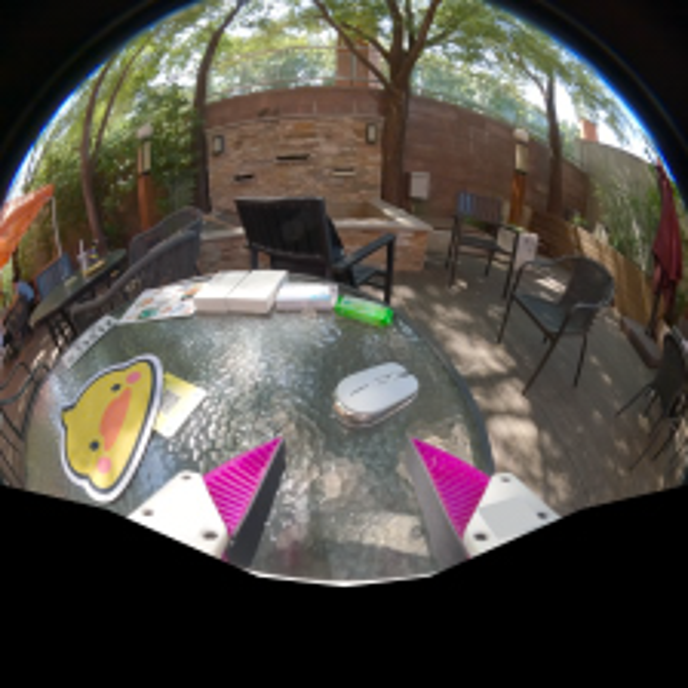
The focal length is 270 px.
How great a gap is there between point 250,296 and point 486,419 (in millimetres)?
1171

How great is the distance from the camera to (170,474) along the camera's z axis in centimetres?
20.1

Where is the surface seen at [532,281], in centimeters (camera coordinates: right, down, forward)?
(229.8, -75.7, 261.5)

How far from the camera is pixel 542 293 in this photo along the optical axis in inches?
92.06

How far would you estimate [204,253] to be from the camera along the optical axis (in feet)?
6.894

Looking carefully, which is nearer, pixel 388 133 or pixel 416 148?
pixel 388 133

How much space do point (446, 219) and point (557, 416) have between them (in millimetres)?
3768

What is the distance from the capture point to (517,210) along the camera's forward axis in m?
2.925

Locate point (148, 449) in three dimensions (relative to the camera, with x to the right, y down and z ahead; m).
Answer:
(-0.215, 0.118, 0.217)

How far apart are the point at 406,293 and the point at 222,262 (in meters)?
1.642

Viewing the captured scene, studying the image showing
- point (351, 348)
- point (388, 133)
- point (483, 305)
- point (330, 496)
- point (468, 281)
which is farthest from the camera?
point (388, 133)

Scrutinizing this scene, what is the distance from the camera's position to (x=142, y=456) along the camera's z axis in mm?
209

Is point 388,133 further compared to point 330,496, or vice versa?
point 388,133

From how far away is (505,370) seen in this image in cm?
138.9

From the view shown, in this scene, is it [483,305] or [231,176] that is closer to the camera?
[483,305]

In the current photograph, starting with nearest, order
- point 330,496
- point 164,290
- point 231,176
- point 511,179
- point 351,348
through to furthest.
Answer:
point 330,496 < point 351,348 < point 164,290 < point 231,176 < point 511,179

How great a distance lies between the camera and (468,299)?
207.4 cm

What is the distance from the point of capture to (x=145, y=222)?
2.432 meters

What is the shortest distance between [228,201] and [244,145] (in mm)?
913

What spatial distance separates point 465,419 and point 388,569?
183mm

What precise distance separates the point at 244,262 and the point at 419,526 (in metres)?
2.432

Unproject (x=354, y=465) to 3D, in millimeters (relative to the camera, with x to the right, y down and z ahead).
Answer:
(10, 113, 231)

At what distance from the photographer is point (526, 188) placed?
3.700 m
